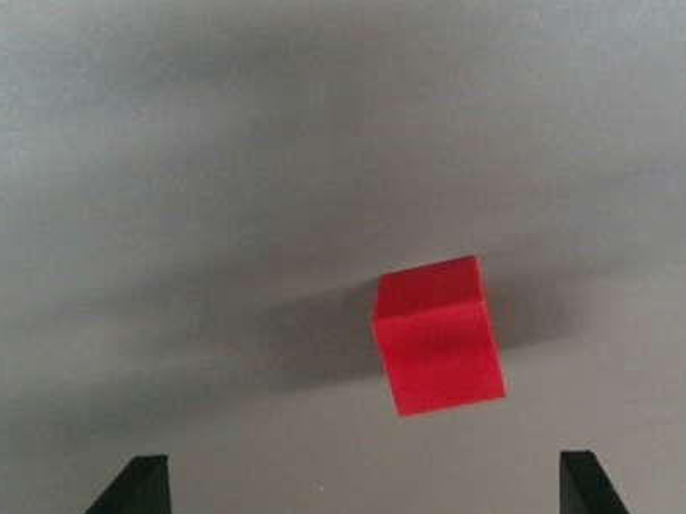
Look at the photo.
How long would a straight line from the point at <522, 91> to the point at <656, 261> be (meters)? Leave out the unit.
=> 0.077
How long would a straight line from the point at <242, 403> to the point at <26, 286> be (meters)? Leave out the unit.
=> 0.089
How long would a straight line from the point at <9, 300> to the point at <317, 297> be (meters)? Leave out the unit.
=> 0.113
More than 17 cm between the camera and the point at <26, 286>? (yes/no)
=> yes
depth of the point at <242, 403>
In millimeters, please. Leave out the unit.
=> 262
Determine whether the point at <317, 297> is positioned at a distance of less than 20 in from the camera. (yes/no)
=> yes
